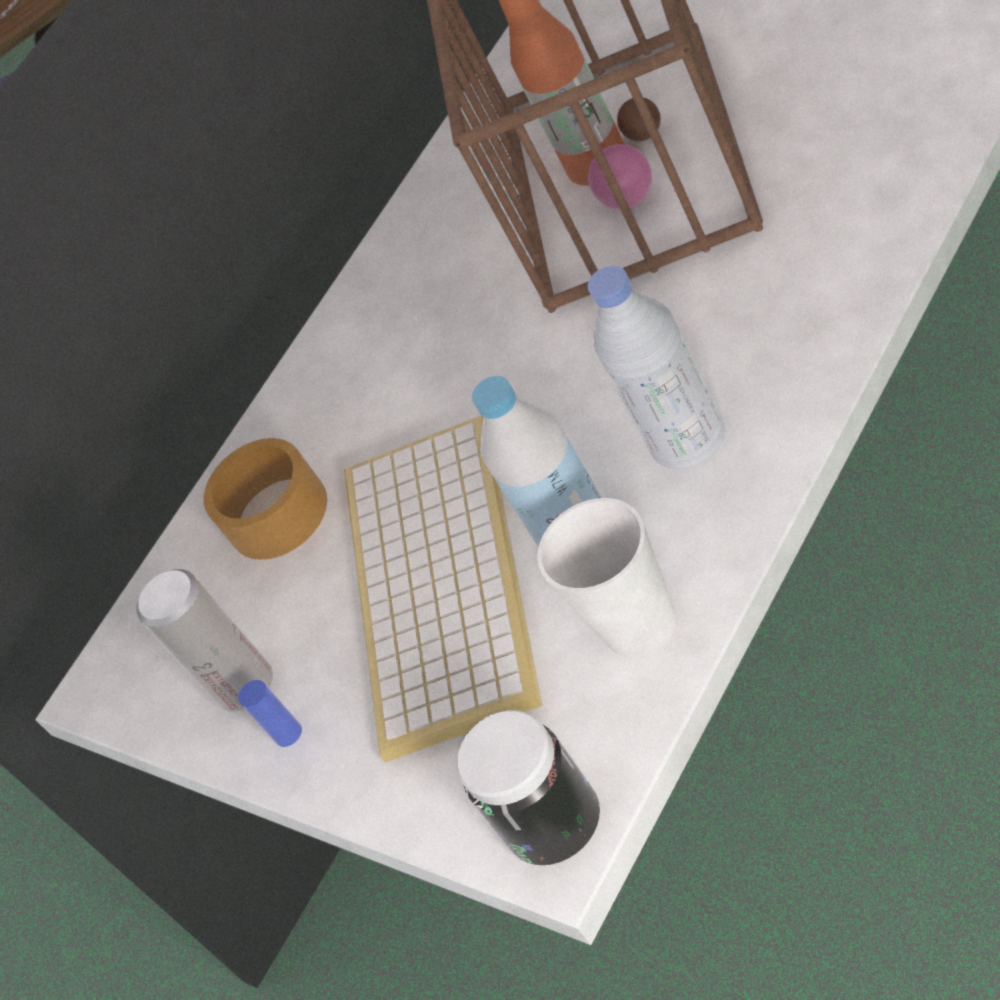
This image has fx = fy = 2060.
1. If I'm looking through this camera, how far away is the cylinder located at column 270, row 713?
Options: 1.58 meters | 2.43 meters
1.58 meters
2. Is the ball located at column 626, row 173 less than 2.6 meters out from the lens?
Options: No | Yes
Yes
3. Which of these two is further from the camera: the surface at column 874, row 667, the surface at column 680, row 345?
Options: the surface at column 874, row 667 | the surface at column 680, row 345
the surface at column 874, row 667
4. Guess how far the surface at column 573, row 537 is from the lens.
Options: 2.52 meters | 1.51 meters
1.51 meters
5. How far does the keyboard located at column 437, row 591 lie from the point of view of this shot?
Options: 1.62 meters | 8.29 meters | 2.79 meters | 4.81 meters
1.62 meters
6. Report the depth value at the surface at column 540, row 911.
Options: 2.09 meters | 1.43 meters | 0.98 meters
1.43 meters
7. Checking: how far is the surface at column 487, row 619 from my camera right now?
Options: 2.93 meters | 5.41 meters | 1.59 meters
1.59 meters
